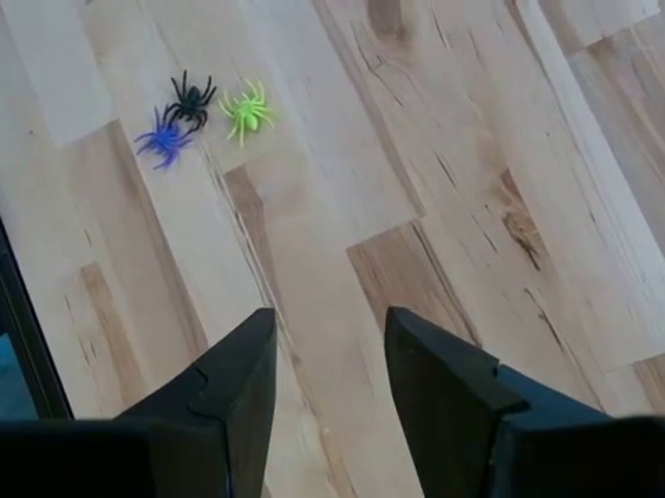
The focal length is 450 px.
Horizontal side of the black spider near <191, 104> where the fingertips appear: right
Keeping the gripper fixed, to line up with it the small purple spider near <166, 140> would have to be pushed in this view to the right.
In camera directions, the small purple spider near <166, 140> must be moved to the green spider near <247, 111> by 1.8 inches right, 0.5 inches up and 0.4 inches back.
